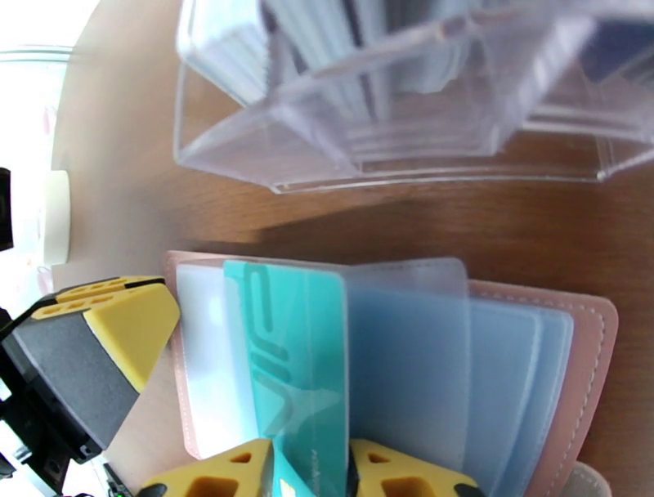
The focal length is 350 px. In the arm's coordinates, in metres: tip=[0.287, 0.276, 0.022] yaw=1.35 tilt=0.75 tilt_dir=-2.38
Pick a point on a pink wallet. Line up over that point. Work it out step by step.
Pink wallet: pixel (589, 343)
Where the gripper would land: (329, 443)
Gap right in the image ≈ 0.065 m
Gap up in the image ≈ 0.035 m
Image right, in the arm's axes = (cos(yaw), sin(yaw)) = (cos(1.35), sin(1.35)) = (0.219, 0.976)
Image up, in the arm's axes = (-sin(yaw), cos(yaw)) = (-0.976, 0.219)
Move = gap right * image right + gap up * image up = 0.065 * (0.219, 0.976) + 0.035 * (-0.976, 0.219) = (-0.020, 0.071) m
Goal = tip + move = (0.287, 0.276) + (-0.020, 0.071) = (0.267, 0.347) m
Distance to move = sqrt((-0.020)^2 + 0.071^2) = 0.074 m
Lined up to begin with (within 0.02 m)? 0.074 >= 0.02, so no
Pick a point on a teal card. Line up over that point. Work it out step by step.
Teal card: pixel (286, 343)
Where the gripper would land: (329, 443)
Gap right in the image ≈ -0.004 m
Gap up in the image ≈ 0.033 m
Image right, in the arm's axes = (cos(yaw), sin(yaw)) = (cos(1.35), sin(1.35)) = (0.219, 0.976)
Image up, in the arm's axes = (-sin(yaw), cos(yaw)) = (-0.976, 0.219)
Move = gap right * image right + gap up * image up = -0.004 * (0.219, 0.976) + 0.033 * (-0.976, 0.219) = (-0.033, 0.003) m
Goal = tip + move = (0.287, 0.276) + (-0.033, 0.003) = (0.254, 0.279) m
Distance to move = sqrt((-0.033)^2 + 0.003^2) = 0.033 m
Lined up to begin with (within 0.02 m)? 0.033 >= 0.02, so no
